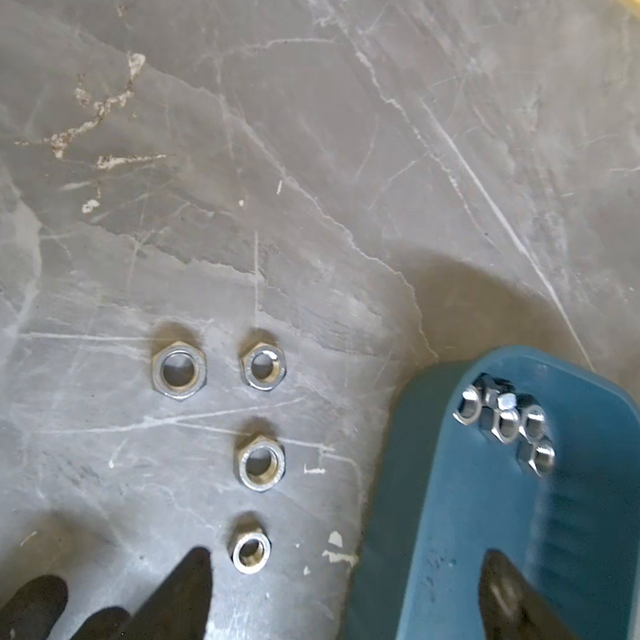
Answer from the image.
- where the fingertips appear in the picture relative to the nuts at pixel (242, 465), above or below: Below
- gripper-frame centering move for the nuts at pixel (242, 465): Left: 4.6 centimetres, then down: 5.9 centimetres
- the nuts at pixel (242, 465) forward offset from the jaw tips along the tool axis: 9.4 centimetres
